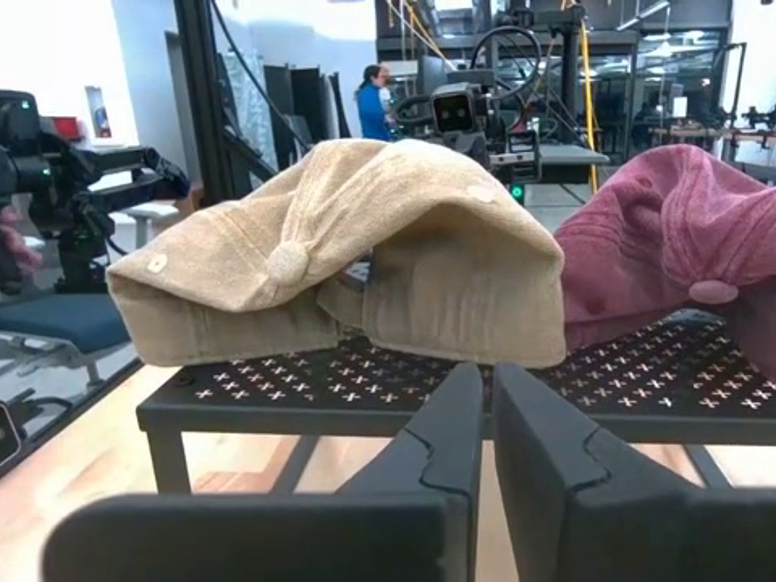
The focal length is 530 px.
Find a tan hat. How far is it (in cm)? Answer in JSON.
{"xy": [236, 290], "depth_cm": 21.2}
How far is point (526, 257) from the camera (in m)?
0.188
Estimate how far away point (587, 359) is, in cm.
25.2
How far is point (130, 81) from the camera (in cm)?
357.1
